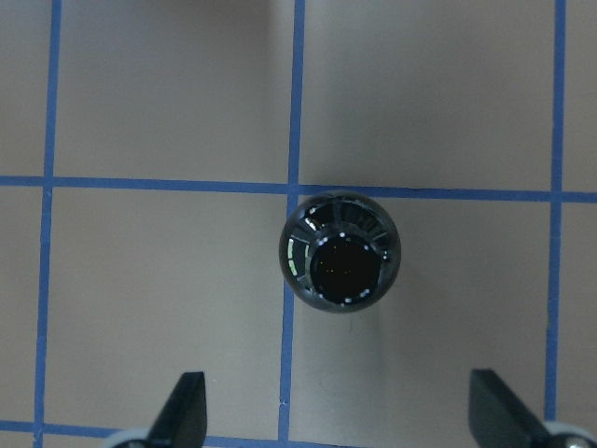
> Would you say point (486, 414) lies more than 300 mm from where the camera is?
No.
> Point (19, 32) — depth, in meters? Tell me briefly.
The z-distance from the camera to point (19, 32) is 0.424 m.
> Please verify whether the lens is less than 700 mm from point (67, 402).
Yes.
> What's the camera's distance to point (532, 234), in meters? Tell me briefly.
The distance between the lens and point (532, 234) is 0.394 m.
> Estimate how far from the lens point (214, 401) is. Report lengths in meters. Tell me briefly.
Along the camera's viewing axis, point (214, 401) is 0.407 m out.
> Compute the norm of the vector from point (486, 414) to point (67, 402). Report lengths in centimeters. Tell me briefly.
Point (486, 414) and point (67, 402) are 41.6 cm apart.
